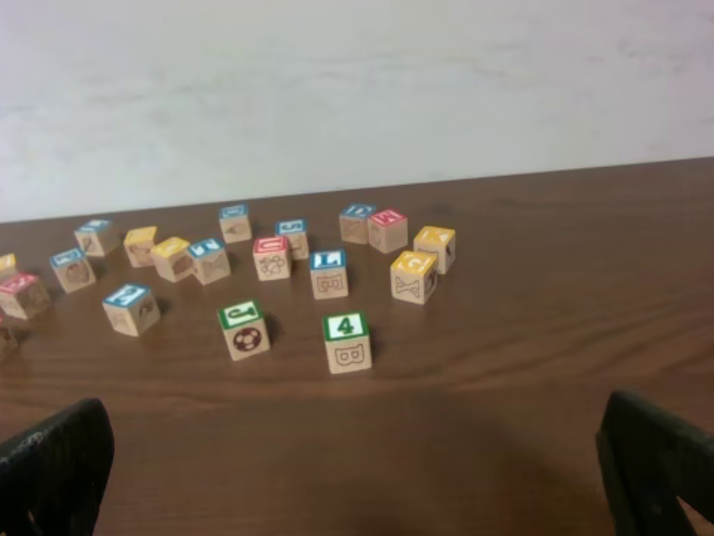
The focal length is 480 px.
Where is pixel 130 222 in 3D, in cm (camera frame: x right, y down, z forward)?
(-28.4, -5.7, 59.8)

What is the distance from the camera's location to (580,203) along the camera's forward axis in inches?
20.61

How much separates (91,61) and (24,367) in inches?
13.81

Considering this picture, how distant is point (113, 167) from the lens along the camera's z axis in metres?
0.598

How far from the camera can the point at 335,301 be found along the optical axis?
0.413 metres

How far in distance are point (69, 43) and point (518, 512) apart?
61.4 centimetres

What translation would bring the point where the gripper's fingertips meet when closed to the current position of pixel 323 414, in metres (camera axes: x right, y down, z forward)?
(-0.019, 0.060, 0.215)

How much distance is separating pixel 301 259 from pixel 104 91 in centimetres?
31.8

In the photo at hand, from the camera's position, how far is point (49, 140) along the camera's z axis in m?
0.579

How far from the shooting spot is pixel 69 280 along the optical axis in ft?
1.509

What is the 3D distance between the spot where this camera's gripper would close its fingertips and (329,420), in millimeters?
220

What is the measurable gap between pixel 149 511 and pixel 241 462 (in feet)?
0.179

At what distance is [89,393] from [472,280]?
1.028 feet

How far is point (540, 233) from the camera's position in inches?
18.74

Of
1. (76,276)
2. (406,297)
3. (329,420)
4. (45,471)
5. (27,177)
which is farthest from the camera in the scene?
(27,177)

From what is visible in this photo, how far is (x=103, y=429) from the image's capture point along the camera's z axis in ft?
0.288

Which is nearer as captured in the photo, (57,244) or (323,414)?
(323,414)

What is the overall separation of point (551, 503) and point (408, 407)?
9.6 cm

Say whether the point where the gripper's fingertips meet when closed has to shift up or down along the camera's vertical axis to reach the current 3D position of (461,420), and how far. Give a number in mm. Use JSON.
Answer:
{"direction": "down", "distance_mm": 59}

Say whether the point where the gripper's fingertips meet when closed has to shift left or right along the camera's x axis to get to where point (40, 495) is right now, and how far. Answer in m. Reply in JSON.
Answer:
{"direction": "left", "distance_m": 0.045}

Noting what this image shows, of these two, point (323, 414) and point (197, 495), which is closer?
point (197, 495)

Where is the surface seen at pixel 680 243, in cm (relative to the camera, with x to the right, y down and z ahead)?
(29.3, -2.2, 43.9)

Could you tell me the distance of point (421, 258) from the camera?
0.398 m

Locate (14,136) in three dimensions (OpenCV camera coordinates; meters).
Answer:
(-0.418, -0.161, 0.575)

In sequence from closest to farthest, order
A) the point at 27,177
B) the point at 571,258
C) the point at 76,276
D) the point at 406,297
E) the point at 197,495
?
the point at 197,495 → the point at 406,297 → the point at 571,258 → the point at 76,276 → the point at 27,177

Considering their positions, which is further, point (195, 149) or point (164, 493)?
point (195, 149)

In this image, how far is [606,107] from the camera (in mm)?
568
